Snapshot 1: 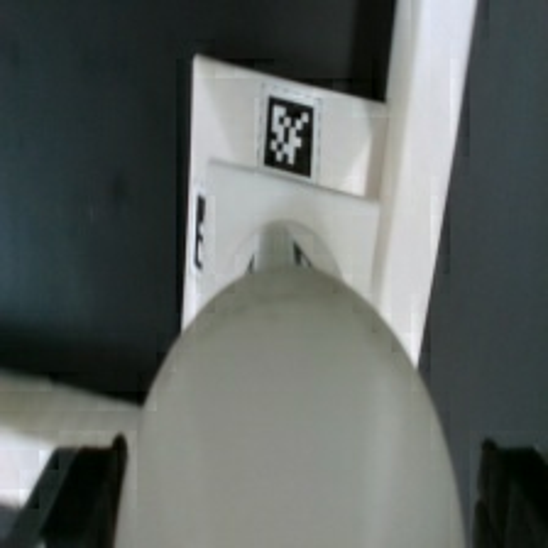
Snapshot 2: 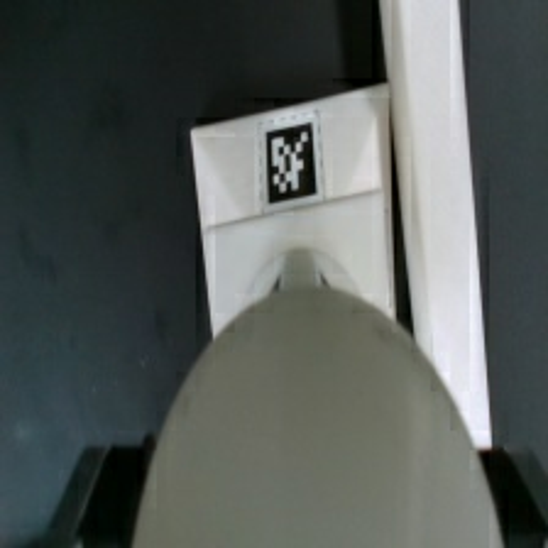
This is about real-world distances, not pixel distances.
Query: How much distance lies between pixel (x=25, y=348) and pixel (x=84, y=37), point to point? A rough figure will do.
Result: 92 mm
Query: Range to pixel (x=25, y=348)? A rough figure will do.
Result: 193 mm
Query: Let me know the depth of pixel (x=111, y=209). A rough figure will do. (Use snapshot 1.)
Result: 182 mm
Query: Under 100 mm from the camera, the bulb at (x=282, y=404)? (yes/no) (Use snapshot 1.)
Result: Yes
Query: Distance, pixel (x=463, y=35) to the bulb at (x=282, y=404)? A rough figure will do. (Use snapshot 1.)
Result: 120 mm
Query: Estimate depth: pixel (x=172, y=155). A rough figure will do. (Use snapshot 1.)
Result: 179 mm
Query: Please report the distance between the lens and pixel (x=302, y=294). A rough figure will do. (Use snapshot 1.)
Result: 66 mm
